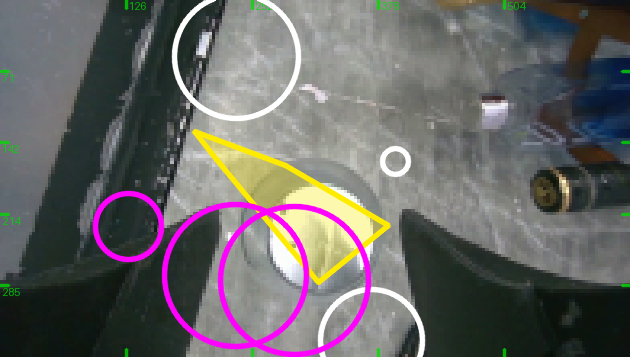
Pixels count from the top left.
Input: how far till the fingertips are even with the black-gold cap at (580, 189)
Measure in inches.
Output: 1.3
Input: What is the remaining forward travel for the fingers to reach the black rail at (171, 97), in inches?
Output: 8.0
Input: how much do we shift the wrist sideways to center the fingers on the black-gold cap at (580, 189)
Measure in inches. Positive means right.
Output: 6.2
